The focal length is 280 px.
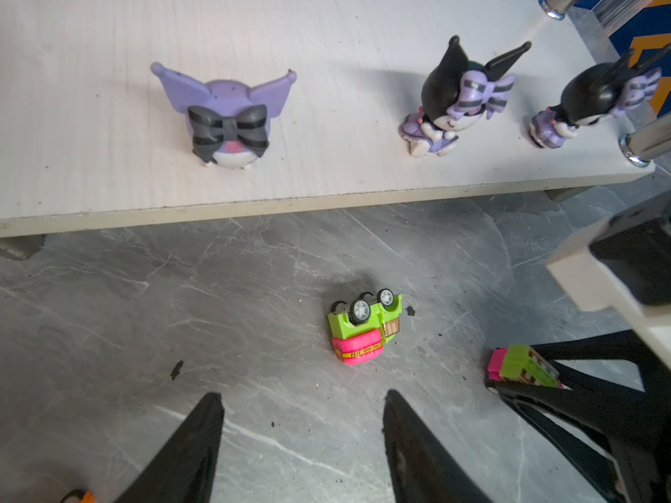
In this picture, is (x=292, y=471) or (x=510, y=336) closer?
(x=292, y=471)

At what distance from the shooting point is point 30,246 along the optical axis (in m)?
0.147

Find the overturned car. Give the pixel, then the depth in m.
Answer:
(365, 326), 0.185 m

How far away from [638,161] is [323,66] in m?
0.275

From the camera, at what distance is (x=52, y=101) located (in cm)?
11.6

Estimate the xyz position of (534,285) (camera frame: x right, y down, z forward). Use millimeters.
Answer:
(178, 28, 279)

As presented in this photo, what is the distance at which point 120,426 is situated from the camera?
143mm

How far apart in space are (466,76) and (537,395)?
17.5 cm

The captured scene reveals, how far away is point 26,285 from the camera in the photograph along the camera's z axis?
14.3cm

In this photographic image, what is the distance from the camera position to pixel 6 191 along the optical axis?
10.1 cm

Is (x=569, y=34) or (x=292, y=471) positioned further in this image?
(x=569, y=34)

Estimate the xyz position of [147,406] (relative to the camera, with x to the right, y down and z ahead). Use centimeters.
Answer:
(-10.7, 8.2, 14.9)

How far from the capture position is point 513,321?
0.848 feet

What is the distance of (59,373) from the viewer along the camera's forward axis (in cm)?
13.9

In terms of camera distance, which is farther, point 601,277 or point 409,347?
point 409,347

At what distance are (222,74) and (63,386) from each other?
183mm

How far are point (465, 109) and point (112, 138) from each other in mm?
172

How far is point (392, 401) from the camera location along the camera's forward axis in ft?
0.304
